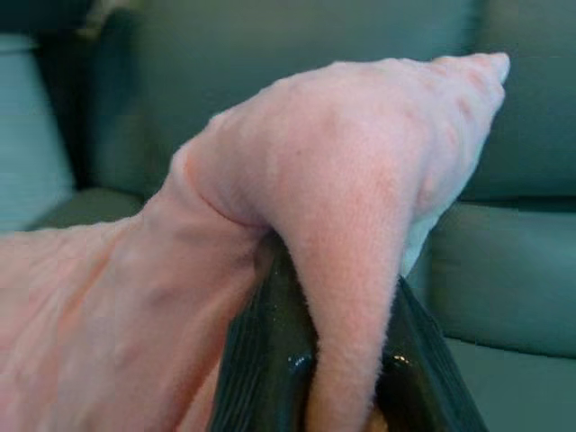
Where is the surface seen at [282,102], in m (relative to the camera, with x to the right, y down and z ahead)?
(-0.002, -0.026, 0.085)

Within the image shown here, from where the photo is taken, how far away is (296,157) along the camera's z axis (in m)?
0.07

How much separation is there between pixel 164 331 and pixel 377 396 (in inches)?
2.36

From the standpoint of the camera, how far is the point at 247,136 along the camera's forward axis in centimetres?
8.8

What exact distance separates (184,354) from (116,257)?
45 mm

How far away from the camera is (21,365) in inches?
5.07

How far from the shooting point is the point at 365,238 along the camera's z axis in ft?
0.20

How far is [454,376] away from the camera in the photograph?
59 millimetres

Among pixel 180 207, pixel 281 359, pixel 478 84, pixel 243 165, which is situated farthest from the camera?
pixel 478 84

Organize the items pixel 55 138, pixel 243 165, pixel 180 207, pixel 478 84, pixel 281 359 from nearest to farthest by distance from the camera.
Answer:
1. pixel 281 359
2. pixel 243 165
3. pixel 180 207
4. pixel 478 84
5. pixel 55 138

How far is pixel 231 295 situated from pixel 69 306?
72 millimetres

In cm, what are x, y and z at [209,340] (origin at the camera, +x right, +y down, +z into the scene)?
(-2.0, 3.3, 9.4)

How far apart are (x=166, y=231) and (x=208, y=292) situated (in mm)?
23

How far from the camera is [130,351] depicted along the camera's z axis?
97 millimetres

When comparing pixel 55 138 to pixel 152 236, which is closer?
pixel 152 236

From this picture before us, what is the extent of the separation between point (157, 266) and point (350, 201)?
0.220 ft

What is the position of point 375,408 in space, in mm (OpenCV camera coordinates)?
(14, 32, 60)

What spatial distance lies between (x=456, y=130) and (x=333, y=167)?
0.05 m

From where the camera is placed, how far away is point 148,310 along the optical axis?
0.328 ft

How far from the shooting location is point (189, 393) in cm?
8.8

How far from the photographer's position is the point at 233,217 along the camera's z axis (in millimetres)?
100

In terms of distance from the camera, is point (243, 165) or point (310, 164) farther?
point (243, 165)

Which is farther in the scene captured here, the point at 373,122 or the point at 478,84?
the point at 478,84
